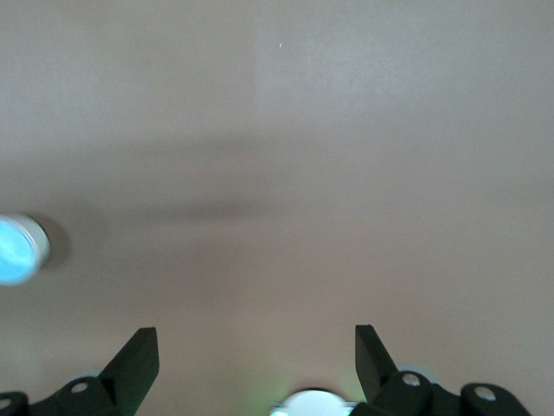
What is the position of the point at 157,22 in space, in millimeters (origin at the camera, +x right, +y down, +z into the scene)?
(-194, -298, 528)

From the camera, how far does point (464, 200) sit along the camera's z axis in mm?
589

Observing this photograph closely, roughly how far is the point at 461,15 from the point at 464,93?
114 mm

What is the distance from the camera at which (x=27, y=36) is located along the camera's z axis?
1.786ft

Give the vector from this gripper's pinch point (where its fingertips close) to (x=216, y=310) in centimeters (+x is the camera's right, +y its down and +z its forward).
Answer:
(-11.6, 14.7, 51.8)

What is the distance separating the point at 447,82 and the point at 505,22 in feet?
0.368

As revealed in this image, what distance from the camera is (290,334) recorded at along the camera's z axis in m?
0.690

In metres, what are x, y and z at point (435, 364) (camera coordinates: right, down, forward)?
(0.327, 0.324, 0.694)

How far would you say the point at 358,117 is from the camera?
0.556m

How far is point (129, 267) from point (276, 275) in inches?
11.53

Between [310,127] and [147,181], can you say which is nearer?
[310,127]

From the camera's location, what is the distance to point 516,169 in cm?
56.8

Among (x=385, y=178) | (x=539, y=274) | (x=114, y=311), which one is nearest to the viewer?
(x=385, y=178)

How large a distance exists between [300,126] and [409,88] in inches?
7.30

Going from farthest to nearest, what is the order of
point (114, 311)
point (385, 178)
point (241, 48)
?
point (114, 311)
point (385, 178)
point (241, 48)

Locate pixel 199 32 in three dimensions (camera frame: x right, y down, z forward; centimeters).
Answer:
(-12.7, -28.1, 52.9)

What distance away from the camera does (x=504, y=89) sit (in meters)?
0.532

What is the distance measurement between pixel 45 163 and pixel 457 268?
78.7cm

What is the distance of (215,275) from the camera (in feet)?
2.159

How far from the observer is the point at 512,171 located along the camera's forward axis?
570 millimetres

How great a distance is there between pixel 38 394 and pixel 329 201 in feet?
2.640

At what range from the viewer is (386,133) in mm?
562

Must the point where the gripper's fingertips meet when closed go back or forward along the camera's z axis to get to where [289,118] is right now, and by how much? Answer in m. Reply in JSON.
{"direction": "forward", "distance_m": 0.398}

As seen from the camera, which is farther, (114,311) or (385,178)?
(114,311)

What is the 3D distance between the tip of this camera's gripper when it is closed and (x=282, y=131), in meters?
0.449

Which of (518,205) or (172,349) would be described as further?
(172,349)

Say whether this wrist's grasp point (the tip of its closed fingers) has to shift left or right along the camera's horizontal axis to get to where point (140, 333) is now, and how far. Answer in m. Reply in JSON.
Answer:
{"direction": "left", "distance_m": 0.049}
